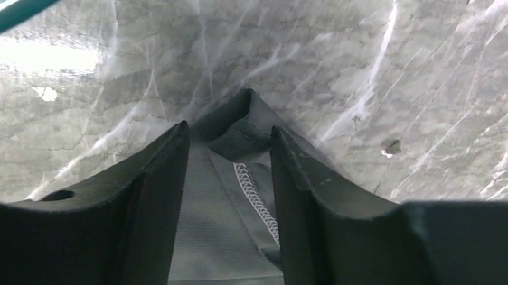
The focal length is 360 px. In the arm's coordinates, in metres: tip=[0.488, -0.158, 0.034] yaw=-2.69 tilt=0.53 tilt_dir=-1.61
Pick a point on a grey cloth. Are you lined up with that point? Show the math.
Grey cloth: pixel (227, 252)
Going straight down, the gripper lands at: (220, 114)
Gap right in the image ≈ 0.002 m
Gap up in the image ≈ -0.090 m
Image right, in the arm's axes = (cos(yaw), sin(yaw)) = (cos(-2.69), sin(-2.69)) = (-0.900, -0.436)
Image up, in the arm's axes = (-sin(yaw), cos(yaw)) = (0.436, -0.900)
Move = gap right · image right + gap up · image up = 0.002 · (-0.900, -0.436) + (-0.090) · (0.436, -0.900) = (-0.041, 0.080) m
Goal = tip + move = (0.488, -0.158) + (-0.041, 0.080) = (0.447, -0.078) m
Length of the move = √((-0.041)² + 0.080²) = 0.090 m
Lined up (within 0.02 m)? 0.090 ≥ 0.02, so no
